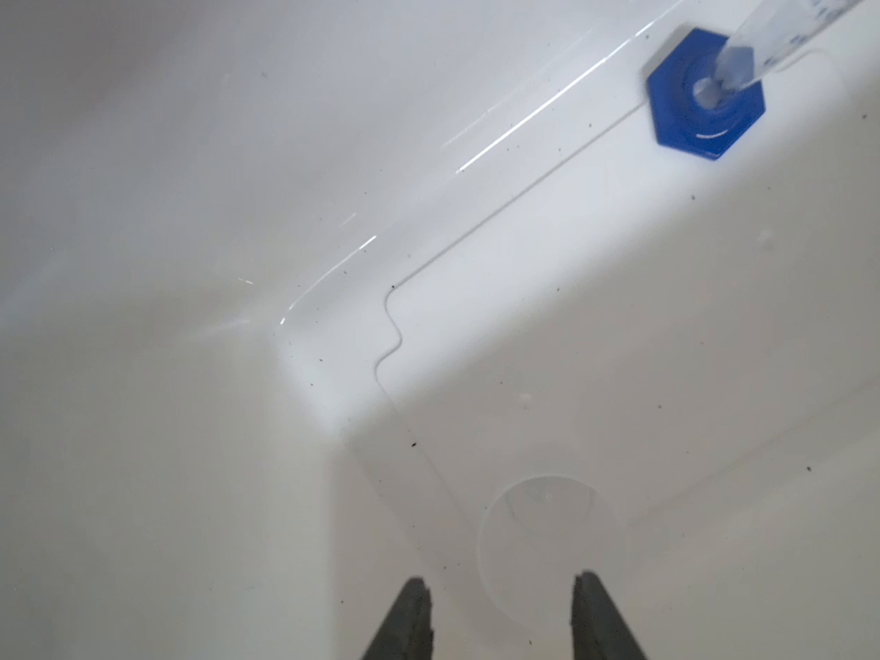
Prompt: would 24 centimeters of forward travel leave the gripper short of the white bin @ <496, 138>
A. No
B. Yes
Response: A. No

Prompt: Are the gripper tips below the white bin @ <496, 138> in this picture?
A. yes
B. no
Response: A. yes

